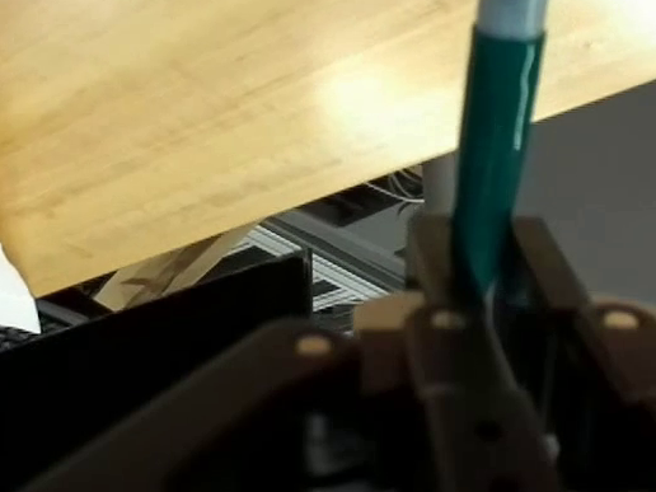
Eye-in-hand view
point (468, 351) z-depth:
4.7 in
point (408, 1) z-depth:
12.8 in
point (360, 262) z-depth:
92.2 in
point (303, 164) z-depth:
16.8 in
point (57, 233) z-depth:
19.4 in
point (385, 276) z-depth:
94.5 in
